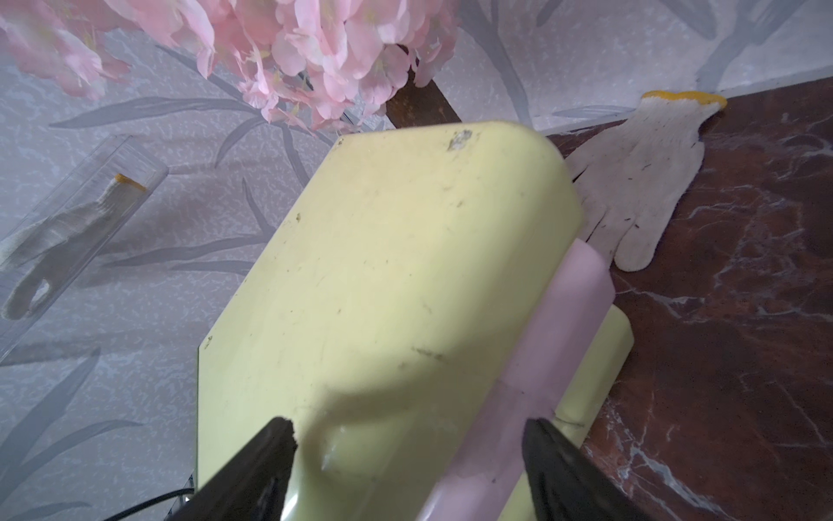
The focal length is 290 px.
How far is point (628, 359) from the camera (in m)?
0.240
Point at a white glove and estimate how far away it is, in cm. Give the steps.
Pixel: (634, 167)
Edge pixels: (589, 139), (685, 190)
Span in the image = √((685 − 589)² + (190 − 139)²) = 109 px
True span ≈ 12.2 cm
Distance from the camera = focal length × true span / span in the image = 290 × 12.2 / 109 = 32.5 cm
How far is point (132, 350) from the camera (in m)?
0.502
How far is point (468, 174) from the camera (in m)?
0.107
